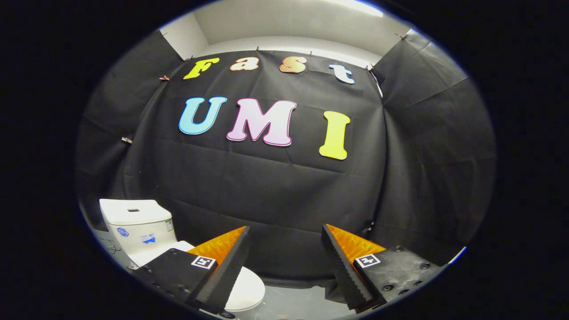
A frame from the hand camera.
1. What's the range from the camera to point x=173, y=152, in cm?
68cm
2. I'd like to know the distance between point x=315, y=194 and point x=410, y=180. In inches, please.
20in
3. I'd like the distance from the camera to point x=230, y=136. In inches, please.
28in
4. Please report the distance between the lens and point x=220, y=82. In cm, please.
78cm
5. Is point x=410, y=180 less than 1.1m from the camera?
yes
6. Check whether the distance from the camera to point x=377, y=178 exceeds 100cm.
no
